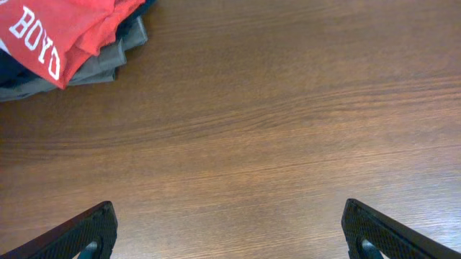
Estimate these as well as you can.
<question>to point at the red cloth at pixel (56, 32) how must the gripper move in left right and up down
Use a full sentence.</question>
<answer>The gripper is lined up with the red cloth at pixel (56, 32) once it moves 24.2 centimetres left and 5.3 centimetres up.</answer>
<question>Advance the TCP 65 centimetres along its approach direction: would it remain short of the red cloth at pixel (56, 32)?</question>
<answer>no</answer>
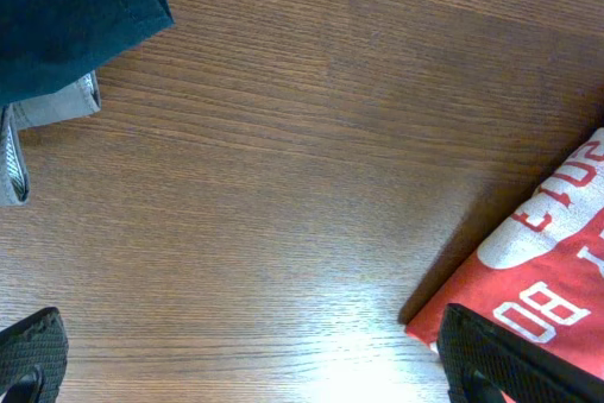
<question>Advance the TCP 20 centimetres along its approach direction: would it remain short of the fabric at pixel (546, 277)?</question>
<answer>no</answer>
